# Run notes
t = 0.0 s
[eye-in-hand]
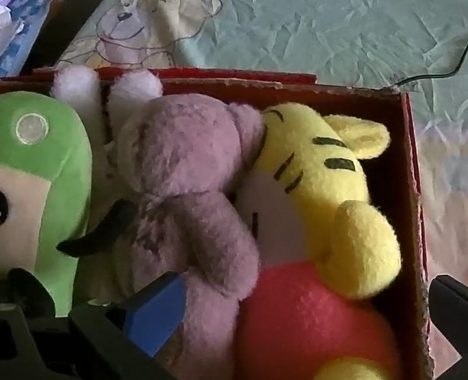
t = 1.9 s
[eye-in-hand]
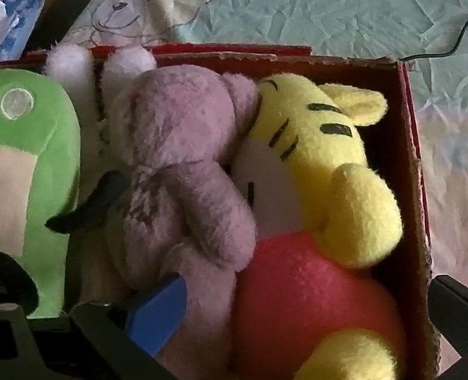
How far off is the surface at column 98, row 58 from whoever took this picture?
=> Approx. 24.6 cm.
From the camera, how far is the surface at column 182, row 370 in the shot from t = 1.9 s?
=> Approx. 17.6 cm.
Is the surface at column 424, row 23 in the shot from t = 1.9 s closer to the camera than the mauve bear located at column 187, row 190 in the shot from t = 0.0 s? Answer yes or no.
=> No.
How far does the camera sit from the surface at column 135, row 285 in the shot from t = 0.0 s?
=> Approx. 19.2 cm.
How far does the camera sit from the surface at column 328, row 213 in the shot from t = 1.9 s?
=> Approx. 17.5 cm.
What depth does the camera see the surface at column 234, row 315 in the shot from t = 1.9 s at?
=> Approx. 18.8 cm.
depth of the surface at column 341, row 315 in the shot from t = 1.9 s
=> Approx. 16.9 cm.
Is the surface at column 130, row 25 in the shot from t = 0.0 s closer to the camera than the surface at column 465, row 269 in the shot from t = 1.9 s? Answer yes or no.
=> No.
